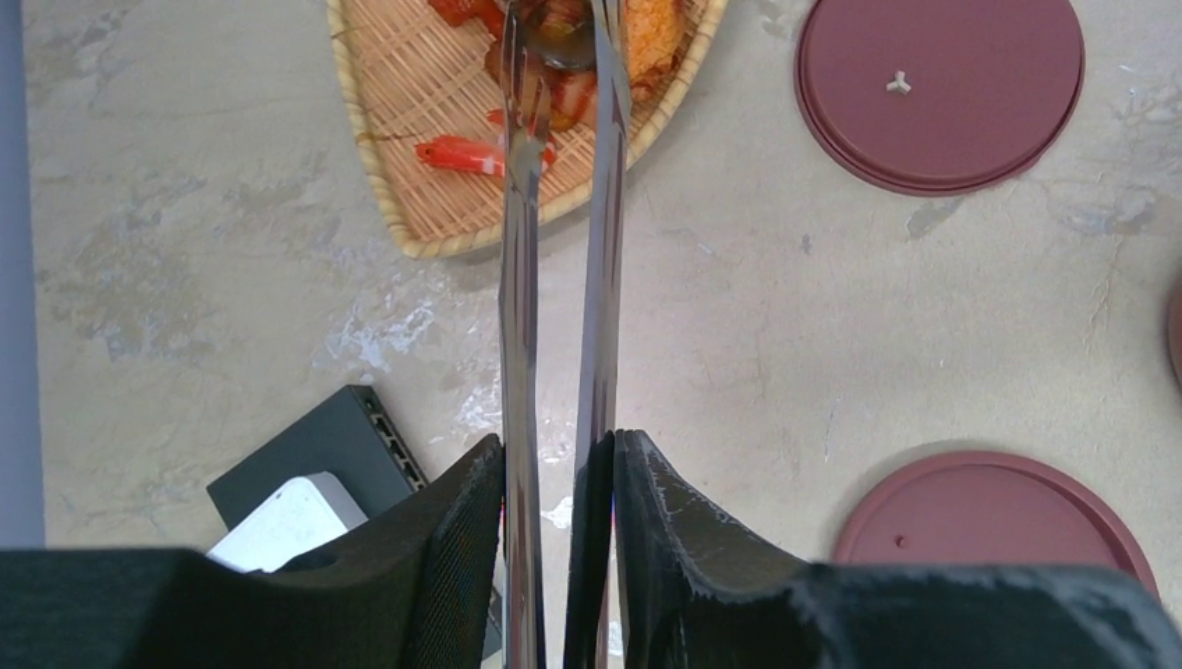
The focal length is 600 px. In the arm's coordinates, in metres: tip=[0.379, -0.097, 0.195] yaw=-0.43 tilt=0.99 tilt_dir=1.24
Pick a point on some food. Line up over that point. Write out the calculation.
Food: at (650, 31)
Where the gripper would land: (632, 431)
Error right in the picture ≈ 0.014 m
Error up in the picture ≈ 0.191 m
Picture right, in the arm's axes = (cos(yaw), sin(yaw)) = (cos(-0.43), sin(-0.43)) = (0.909, -0.417)
Picture up, in the arm's axes = (-sin(yaw), cos(yaw)) = (0.417, 0.909)
Move = error right × picture right + error up × picture up = 0.014 × (0.909, -0.417) + 0.191 × (0.417, 0.909) = (0.092, 0.168) m
Goal = tip + move = (0.379, -0.097) + (0.092, 0.168) = (0.471, 0.071) m
Distance to move = √(0.092² + 0.168²) = 0.192 m
Lined up before moving (within 0.02 m)? 0.192 ≥ 0.02, so no
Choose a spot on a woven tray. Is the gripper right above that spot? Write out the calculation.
Woven tray: at (420, 91)
Where the gripper would land: (632, 431)
Error right in the picture ≈ -0.120 m
Error up in the picture ≈ 0.192 m
Picture right, in the arm's axes = (cos(yaw), sin(yaw)) = (cos(-0.43), sin(-0.43)) = (0.909, -0.417)
Picture up, in the arm's axes = (-sin(yaw), cos(yaw)) = (0.417, 0.909)
Move = error right × picture right + error up × picture up = -0.120 × (0.909, -0.417) + 0.192 × (0.417, 0.909) = (-0.029, 0.225) m
Goal = tip + move = (0.379, -0.097) + (-0.029, 0.225) = (0.350, 0.128) m
Distance to move = √((-0.029)² + 0.225²) = 0.227 m
Lined up (within 0.02 m)? 0.227 ≥ 0.02, so no
